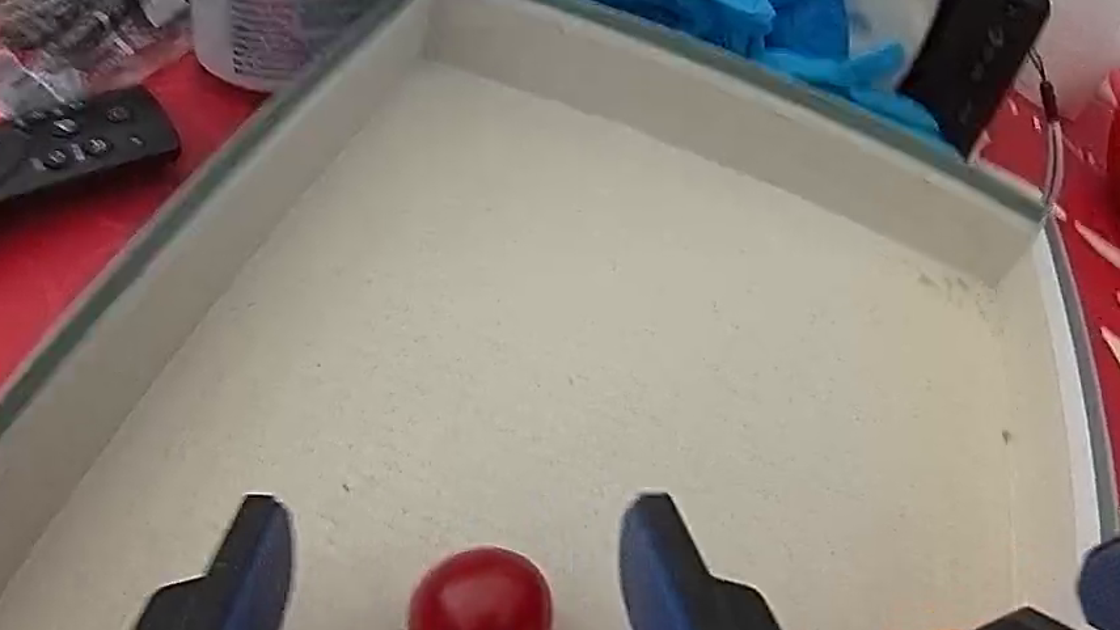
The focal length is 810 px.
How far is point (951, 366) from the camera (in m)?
0.197
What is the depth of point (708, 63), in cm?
22.0
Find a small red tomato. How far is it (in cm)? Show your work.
Pixel: (484, 604)
Edge pixels: (408, 618), (552, 618)
Apparent size = 552 - 408 = 144 px
Real size ~ 2.4 cm
Depth = focal length * real size / apparent size = 810 * 2.4 / 144 = 13.5 cm
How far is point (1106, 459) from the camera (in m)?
0.139
